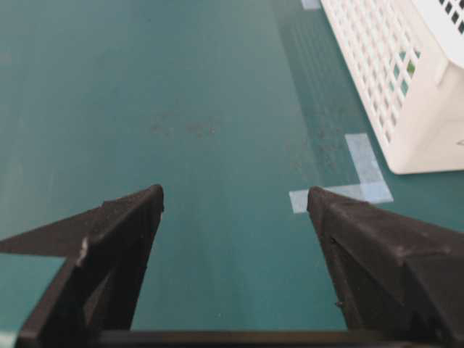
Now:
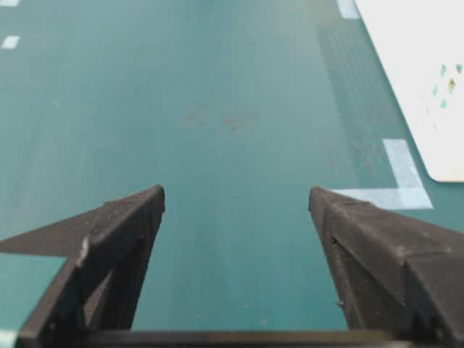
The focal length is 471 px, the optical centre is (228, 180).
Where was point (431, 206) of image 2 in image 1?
[391, 199]
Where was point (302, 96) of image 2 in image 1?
[266, 96]
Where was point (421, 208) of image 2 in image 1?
[383, 201]
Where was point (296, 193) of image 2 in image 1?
[263, 197]
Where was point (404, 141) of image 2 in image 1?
[365, 134]
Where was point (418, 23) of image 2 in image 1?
[371, 20]
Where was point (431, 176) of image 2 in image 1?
[391, 169]
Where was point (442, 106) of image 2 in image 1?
[397, 103]
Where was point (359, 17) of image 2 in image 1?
[320, 7]
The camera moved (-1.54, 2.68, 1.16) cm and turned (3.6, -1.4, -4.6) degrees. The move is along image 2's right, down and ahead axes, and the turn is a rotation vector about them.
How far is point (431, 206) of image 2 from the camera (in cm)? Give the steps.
Same point in image 1: (391, 199)
Lens distortion: small
Without the rotation = (391, 199) rotated by (-3.6, 1.4, 4.6) degrees = (402, 243)
Parallax in y = 243 - 206 = 37 px
Pixels from centre = 243 - 180 = 63 px
Depth = (focal length * move down - pixels from centre * move ahead) / parallax = (471 * 2.68 - 63 * 1.16) / 37 = (1262.28 - 73.08) / 37 = 1189.2 / 37 = 32.1 cm
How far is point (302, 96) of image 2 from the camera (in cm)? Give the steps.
Same point in image 1: (266, 96)
Lens distortion: small
Without the rotation = (266, 96) rotated by (-3.6, 1.4, 4.6) degrees = (283, 130)
Parallax in y = 130 - 96 = 34 px
Pixels from centre = 130 - 180 = -50 px
Depth = (focal length * move down - pixels from centre * move ahead) / parallax = (471 * 2.68 - (-50) * 1.16) / 34 = (1262.28 - (-58)) / 34 = 1320.28 / 34 = 38.8 cm
